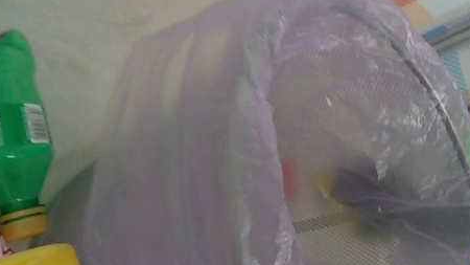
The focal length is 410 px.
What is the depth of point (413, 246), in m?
0.345
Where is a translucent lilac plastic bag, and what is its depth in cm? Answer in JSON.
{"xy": [305, 71], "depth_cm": 32.9}
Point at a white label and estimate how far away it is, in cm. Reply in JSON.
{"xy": [33, 113], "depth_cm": 31.7}
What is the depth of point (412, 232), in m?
0.350
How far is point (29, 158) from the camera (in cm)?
30.7
